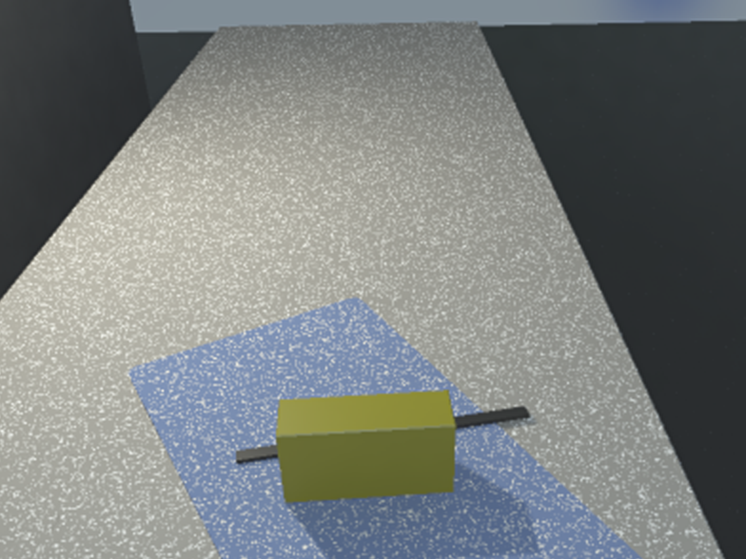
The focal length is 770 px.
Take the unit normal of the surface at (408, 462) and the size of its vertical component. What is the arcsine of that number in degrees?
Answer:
around 0°
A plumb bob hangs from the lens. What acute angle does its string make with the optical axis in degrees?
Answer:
around 60°
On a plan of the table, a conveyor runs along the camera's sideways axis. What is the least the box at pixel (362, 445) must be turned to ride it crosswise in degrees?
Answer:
around 89°
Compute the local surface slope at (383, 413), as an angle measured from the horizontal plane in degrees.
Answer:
around 0°
